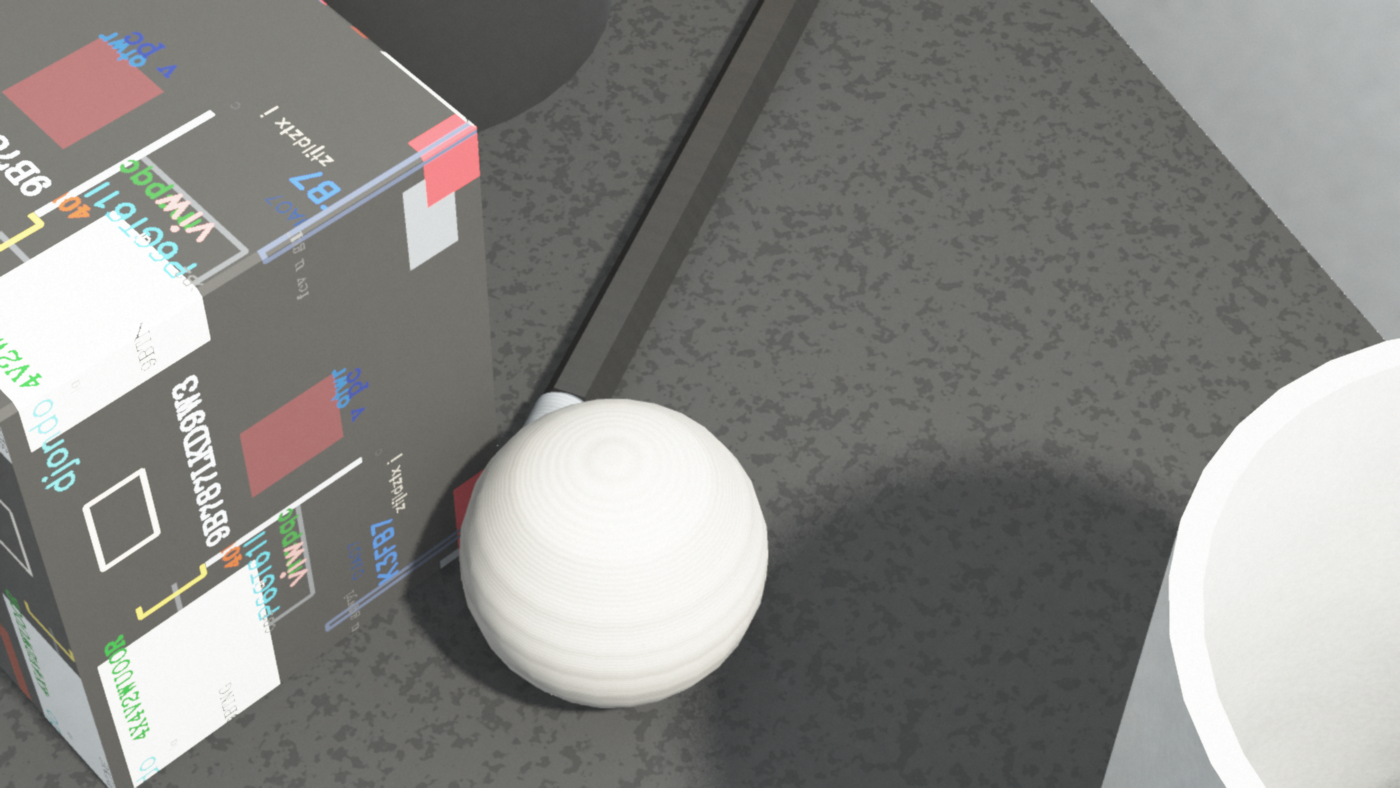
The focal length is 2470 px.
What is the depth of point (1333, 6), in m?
0.355
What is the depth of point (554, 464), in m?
0.305
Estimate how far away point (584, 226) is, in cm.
38.3
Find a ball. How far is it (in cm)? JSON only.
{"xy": [613, 553], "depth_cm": 30.0}
